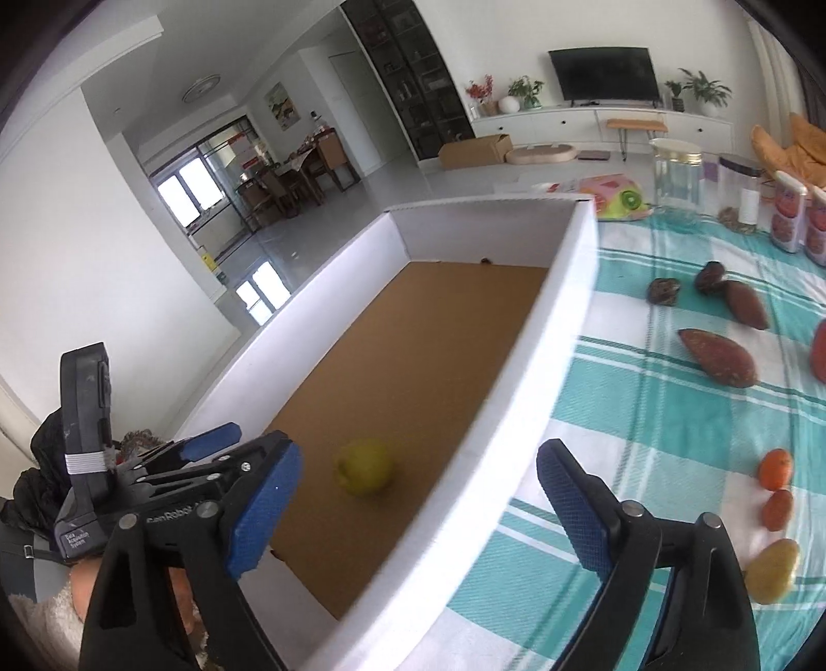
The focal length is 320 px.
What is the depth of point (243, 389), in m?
0.33
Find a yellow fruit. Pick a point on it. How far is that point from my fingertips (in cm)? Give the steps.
Where the fingertips would meet: at (420, 442), depth ≈ 12.9 cm
Yellow fruit: at (365, 469), depth ≈ 23.7 cm
Ahead = object depth - fingertip depth = 23.7 - 12.9 = 10.8 cm
Right of the fingertips ≈ -4.2 cm
Down from the fingertips ≈ 5.4 cm
Total distance = √(ahead² + right² + down²) = √(10.8² + (-4.2)² + 5.4²) = 12.8 cm
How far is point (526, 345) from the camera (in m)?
0.17
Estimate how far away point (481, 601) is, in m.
0.17
